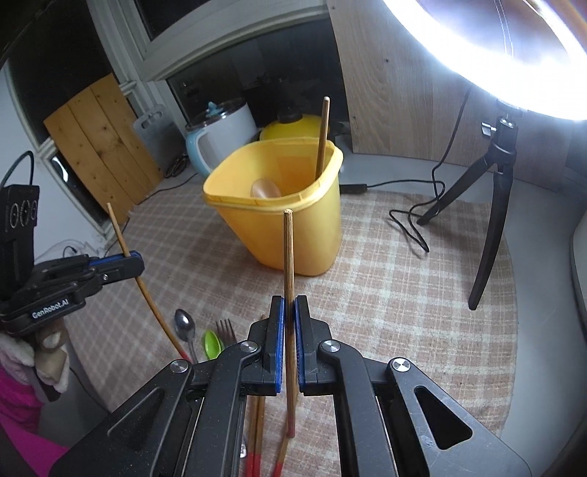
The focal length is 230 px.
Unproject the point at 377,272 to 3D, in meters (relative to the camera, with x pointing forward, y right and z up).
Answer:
(0.271, 0.111, -0.035)

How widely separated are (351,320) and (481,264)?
0.165 meters

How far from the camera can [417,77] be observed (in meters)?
0.274

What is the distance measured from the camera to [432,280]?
24.0 cm

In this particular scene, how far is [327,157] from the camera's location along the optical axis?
0.232 metres

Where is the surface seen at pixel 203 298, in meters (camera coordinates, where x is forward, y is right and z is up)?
(0.316, -0.130, -0.082)

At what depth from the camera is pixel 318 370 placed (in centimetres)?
7.1

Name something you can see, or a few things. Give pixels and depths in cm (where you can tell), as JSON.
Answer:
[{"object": "yellow bin", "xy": [277, 220]}, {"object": "green spoon", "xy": [212, 343], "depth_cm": 26.0}, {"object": "metal spoon", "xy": [184, 327], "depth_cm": 28.0}, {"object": "fork", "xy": [226, 328], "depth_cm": 27.1}, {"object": "wooden spoon", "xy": [265, 189], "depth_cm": 30.9}, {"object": "black tripod", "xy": [500, 207]}]

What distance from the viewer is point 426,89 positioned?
0.282 m

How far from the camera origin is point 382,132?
1.279 ft

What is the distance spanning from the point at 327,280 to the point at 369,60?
0.393 meters

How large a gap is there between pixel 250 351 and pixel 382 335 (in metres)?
0.195

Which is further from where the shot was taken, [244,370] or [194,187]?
[194,187]

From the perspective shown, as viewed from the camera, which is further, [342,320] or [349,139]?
[349,139]

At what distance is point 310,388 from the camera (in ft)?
0.216

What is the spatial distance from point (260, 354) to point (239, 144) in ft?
1.658

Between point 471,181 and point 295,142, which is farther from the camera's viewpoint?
point 295,142

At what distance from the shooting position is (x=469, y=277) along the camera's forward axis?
0.223m
